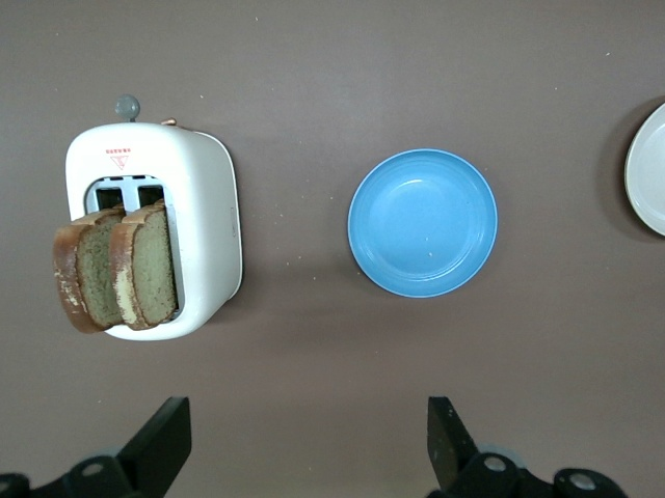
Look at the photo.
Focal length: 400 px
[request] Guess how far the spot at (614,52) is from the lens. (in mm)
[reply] Depth: 513 mm.
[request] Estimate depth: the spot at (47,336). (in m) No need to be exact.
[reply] Roughly 0.59 m.
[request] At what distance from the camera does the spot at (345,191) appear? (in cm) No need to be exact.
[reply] Somewhere near 55 cm.
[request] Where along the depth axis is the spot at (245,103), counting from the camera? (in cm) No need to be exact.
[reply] It's 52 cm away.
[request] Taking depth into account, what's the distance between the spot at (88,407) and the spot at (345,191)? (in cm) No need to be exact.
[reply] About 51 cm, straight-line.
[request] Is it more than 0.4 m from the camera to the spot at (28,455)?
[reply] yes
